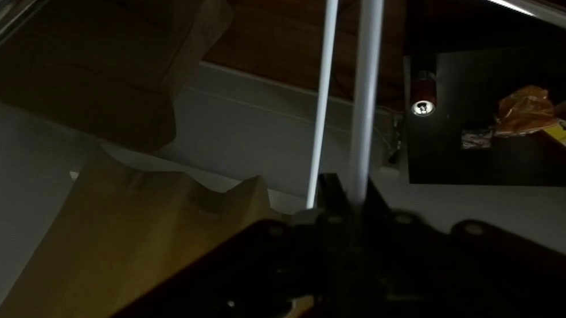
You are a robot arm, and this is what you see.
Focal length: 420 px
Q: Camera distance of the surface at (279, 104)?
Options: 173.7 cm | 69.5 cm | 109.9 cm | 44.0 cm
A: 173.7 cm
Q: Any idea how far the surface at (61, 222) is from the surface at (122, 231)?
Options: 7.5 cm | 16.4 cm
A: 16.4 cm
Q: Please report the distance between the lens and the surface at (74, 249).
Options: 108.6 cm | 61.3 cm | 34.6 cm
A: 108.6 cm
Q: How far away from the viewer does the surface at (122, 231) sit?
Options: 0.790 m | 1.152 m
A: 1.152 m
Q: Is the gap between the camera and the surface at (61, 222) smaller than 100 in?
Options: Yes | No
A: Yes
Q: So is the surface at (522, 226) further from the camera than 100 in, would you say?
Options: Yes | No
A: No
